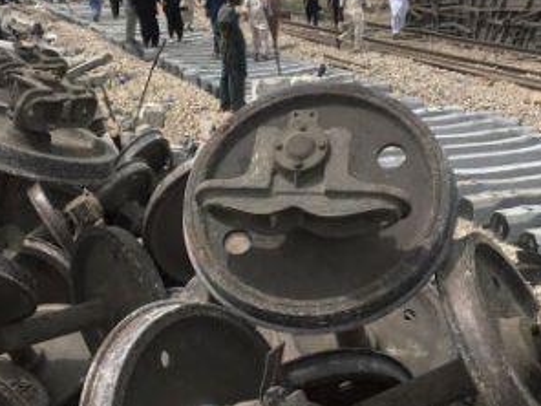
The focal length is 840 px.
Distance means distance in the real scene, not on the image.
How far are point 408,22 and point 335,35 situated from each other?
240 inches

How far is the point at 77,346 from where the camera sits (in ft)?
17.1

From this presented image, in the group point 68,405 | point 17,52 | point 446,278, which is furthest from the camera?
point 17,52

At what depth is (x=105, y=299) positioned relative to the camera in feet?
15.2

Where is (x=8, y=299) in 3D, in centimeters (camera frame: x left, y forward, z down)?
(134, 423, 49)

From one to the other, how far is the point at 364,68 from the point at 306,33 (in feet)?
21.0

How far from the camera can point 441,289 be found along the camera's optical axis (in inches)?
121

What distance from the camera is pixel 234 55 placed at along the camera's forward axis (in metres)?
11.2

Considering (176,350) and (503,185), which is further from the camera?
(503,185)

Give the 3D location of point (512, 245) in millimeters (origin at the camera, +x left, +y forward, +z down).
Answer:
(-1717, 6096, 310)

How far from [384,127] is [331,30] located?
62.5 feet

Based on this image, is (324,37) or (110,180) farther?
(324,37)

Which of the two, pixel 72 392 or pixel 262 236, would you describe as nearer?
pixel 262 236

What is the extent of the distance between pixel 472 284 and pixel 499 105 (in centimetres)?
918

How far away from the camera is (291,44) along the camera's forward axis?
19.0 metres

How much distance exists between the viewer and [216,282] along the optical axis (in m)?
3.31

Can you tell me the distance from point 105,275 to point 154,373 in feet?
5.69

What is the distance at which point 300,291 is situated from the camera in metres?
3.29

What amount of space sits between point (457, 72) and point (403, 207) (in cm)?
1303

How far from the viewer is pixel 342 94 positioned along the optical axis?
3.67 metres

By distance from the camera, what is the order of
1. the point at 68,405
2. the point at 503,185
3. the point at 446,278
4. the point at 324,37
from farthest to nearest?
the point at 324,37 → the point at 503,185 → the point at 68,405 → the point at 446,278

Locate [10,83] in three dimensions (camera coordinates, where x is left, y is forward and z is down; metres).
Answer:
(1.94, 6.28, -0.89)

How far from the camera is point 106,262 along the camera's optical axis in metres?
4.65
